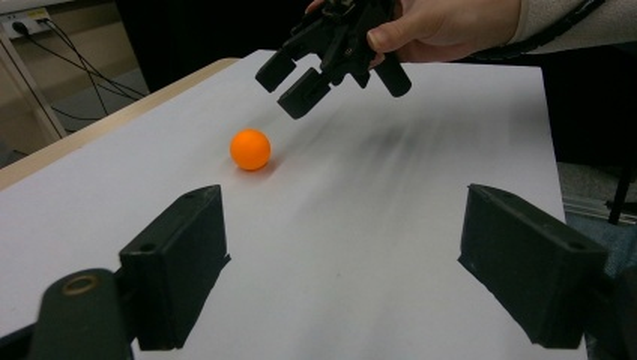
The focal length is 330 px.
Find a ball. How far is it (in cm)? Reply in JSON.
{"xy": [250, 147], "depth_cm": 31.3}
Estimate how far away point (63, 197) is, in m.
0.32
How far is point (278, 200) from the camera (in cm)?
30.1
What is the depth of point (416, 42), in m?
0.30
